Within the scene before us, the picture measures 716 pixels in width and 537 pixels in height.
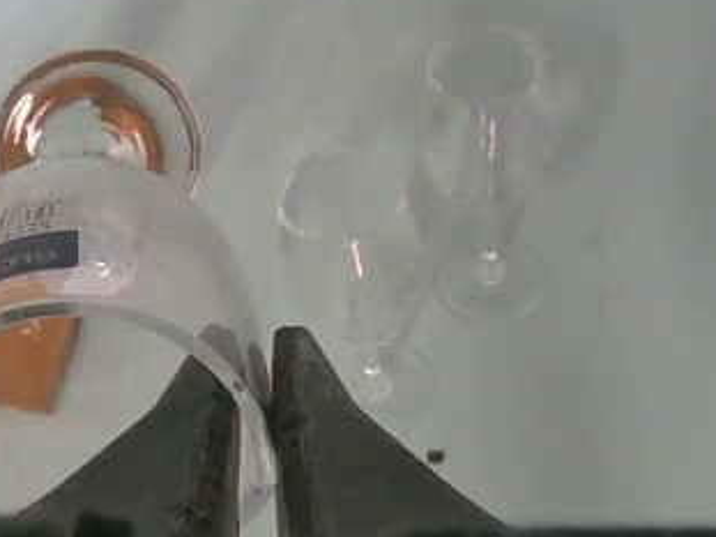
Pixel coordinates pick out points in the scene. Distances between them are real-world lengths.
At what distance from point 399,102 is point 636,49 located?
7.00 inches

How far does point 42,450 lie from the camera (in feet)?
0.498

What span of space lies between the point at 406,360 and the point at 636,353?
5.18 inches

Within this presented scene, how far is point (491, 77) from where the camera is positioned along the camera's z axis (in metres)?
0.552

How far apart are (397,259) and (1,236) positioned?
0.515m

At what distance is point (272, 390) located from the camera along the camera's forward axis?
13.4cm

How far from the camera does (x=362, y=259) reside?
0.647 meters

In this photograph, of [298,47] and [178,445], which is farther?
[298,47]

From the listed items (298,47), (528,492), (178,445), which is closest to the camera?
(178,445)

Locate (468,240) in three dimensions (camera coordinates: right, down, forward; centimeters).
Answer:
(6.9, -1.8, 64.9)

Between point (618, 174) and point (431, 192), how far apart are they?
0.403 feet

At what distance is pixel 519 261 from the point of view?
25.19 inches

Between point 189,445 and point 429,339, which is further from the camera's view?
point 429,339

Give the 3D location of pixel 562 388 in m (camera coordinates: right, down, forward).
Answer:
(0.114, 0.067, 0.582)

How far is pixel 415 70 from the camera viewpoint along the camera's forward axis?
0.760m

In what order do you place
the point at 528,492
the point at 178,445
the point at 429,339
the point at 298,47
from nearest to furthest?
the point at 178,445 → the point at 528,492 → the point at 429,339 → the point at 298,47

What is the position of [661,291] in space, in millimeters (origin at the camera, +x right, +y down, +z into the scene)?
(179, 13, 614)

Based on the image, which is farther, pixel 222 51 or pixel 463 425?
pixel 222 51

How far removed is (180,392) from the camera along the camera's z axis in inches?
4.41

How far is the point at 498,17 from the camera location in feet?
2.584

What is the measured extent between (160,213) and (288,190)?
1.783ft

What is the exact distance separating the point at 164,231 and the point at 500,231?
514mm

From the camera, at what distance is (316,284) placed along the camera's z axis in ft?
2.115
